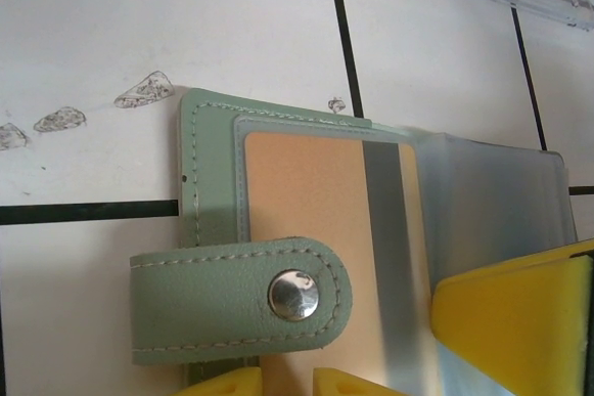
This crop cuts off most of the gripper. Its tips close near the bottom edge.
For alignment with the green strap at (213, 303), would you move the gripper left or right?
left
